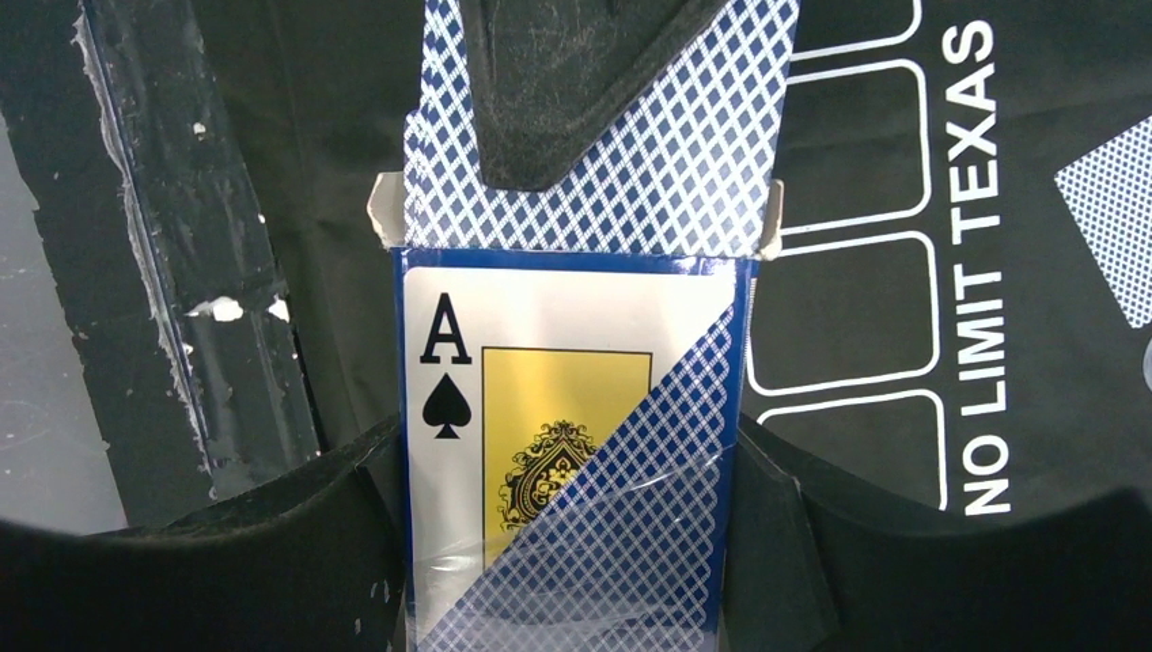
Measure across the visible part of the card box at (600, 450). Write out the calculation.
Real size: about 6.1 cm
Opposite edges: (406, 450), (731, 450)
Size in pixels = 731 - 406 = 325 px
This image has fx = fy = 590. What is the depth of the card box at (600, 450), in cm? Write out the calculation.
Depth = focal length * real size / size in pixels = 590 * 6.1 / 325 = 11.1 cm
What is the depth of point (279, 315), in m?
0.31
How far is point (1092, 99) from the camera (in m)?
0.27
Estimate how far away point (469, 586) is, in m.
0.12
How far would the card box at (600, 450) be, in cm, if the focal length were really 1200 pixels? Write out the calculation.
Depth = focal length * real size / size in pixels = 1200 * 6.1 / 325 = 22.5 cm
